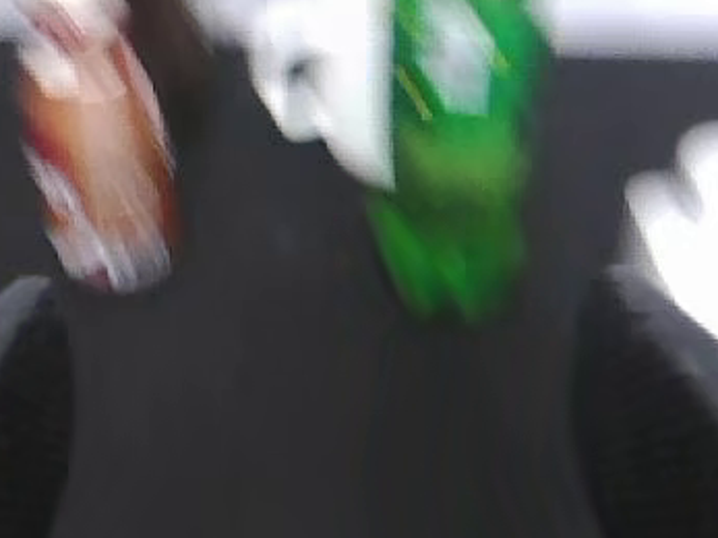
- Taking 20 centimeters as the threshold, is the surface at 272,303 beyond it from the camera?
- Yes
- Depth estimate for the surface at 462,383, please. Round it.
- About 39 centimeters
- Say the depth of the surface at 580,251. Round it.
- About 45 centimeters
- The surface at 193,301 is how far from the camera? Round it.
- About 42 centimeters
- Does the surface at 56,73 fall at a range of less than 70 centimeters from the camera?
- Yes
